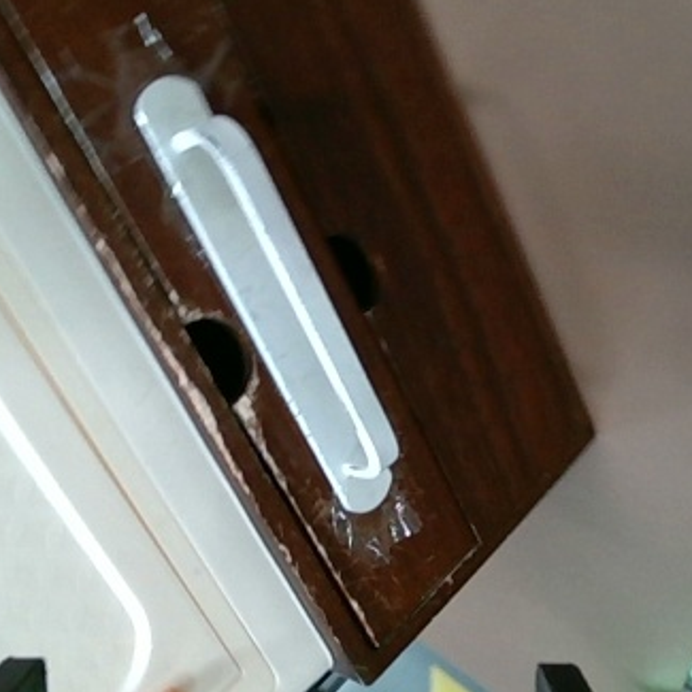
So in this frame, is the gripper off to the right or the left of the handle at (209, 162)?
Options: right | left
right

If the gripper has to avoid the handle, which way should it move vertically in the image, up or down?
Options: up | down
down

